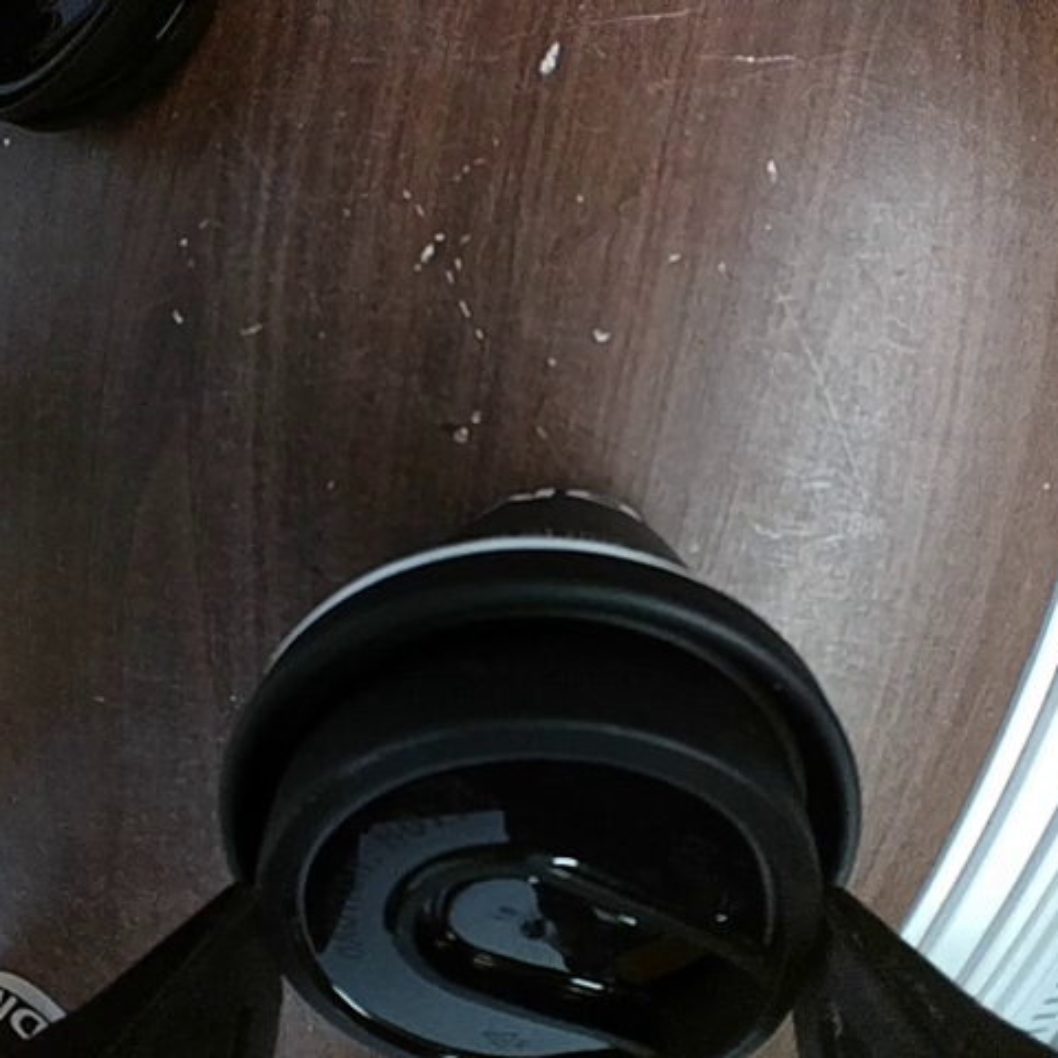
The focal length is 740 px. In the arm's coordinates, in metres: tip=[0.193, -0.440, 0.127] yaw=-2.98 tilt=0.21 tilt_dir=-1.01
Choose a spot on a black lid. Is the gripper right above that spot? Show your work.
Black lid: at (40, 65)
Spot straight below the gripper: (537, 935)
Offset right in the picture ≈ -0.132 m
Offset up in the picture ≈ 0.162 m
Picture right, in the arm's axes = (cos(yaw), sin(yaw)) = (cos(-2.98), sin(-2.98)) = (-0.987, -0.161)
Picture up, in the arm's axes = (-sin(yaw), cos(yaw)) = (0.161, -0.987)
Move = offset right * picture right + offset up * picture up = -0.132 * (-0.987, -0.161) + 0.162 * (0.161, -0.987) = (0.156, -0.139) m
Goal = tip + move = (0.193, -0.440) + (0.156, -0.139) = (0.349, -0.579) m
Distance to move = sqrt(0.156^2 + (-0.139)^2) = 0.209 m
Lined up (within 0.02 m)? 0.209 >= 0.02, so no
